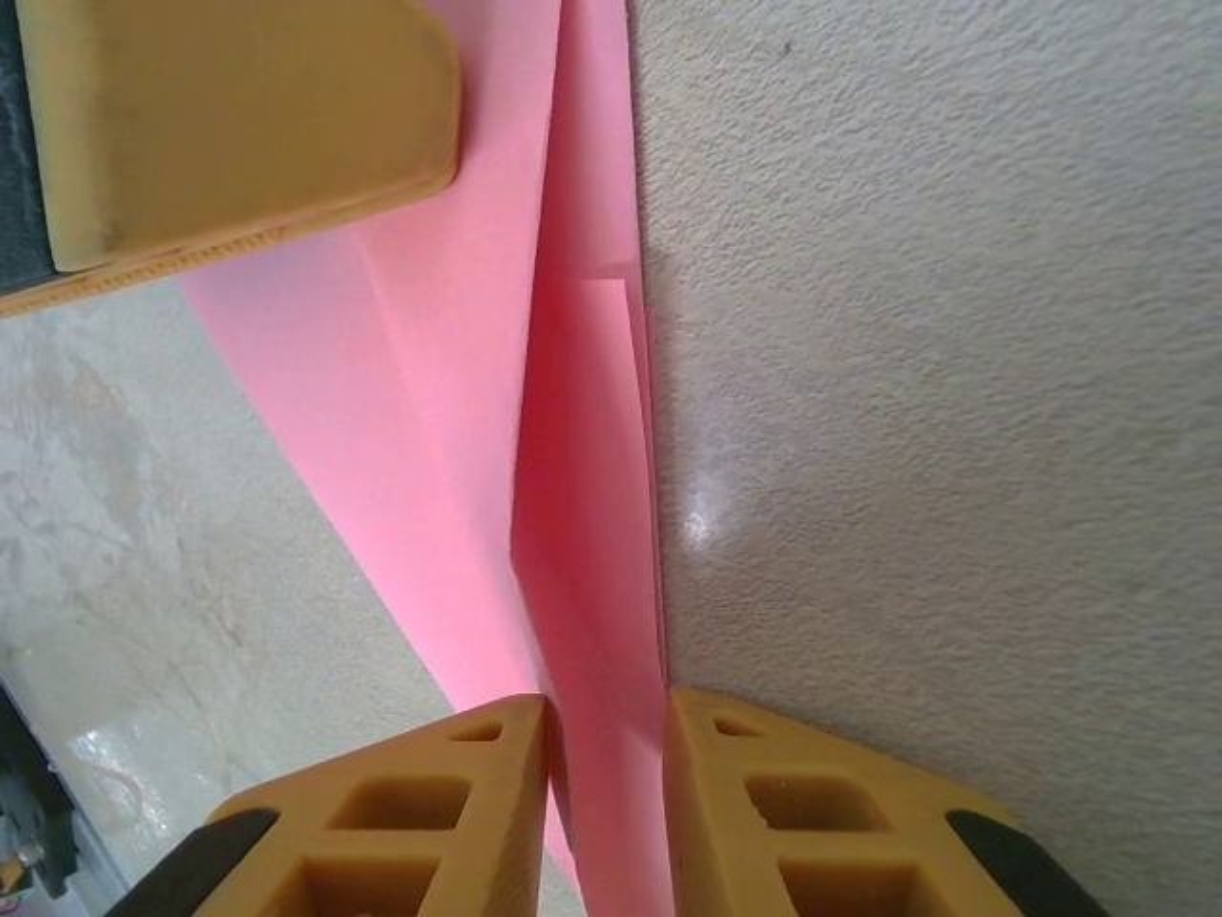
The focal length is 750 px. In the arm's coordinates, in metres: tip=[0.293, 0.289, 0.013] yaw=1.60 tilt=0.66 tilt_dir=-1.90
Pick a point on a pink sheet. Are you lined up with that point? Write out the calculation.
Pink sheet: pixel (478, 459)
Where the gripper would land if lowered vertically: (630, 710)
Gap right in the image ≈ -0.024 m
Gap up in the image ≈ 0.030 m
Image right, in the arm's axes = (cos(yaw), sin(yaw)) = (cos(1.60), sin(1.60)) = (-0.029, 1.000)
Image up, in the arm's axes = (-sin(yaw), cos(yaw)) = (-1.000, -0.029)
Move = gap right × image right + gap up × image up = -0.024 × (-0.029, 1.000) + 0.030 × (-1.000, -0.029) = (-0.029, -0.025) m
Target = tip + move = (0.293, 0.289) + (-0.029, -0.025) = (0.264, 0.264) m
Length of the move = √((-0.029)² + (-0.025)²) = 0.038 m
Lined up (within 0.02 m)? 0.038 ≥ 0.02, so no
